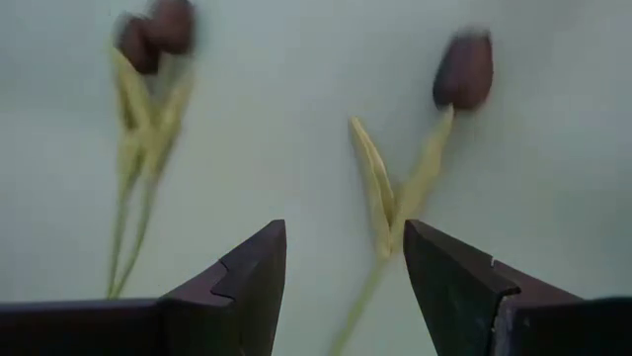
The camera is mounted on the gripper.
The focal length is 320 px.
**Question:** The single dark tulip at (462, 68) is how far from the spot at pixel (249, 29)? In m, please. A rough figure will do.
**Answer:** 0.16 meters

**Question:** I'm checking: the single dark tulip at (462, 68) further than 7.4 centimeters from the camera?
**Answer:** Yep

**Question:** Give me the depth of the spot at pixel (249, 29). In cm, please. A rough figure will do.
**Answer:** 25 centimeters

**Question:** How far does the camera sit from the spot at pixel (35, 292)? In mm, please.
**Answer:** 393 millimeters

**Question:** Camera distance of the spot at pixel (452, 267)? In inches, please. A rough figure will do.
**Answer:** 3 inches

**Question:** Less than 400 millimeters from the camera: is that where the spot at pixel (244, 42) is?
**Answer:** Yep

